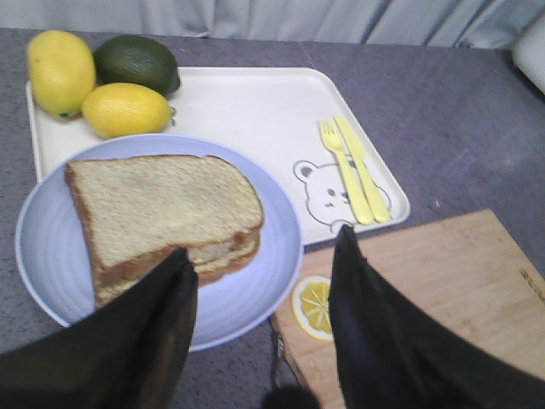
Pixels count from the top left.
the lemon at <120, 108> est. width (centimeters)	4.8
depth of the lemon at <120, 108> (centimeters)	39.1
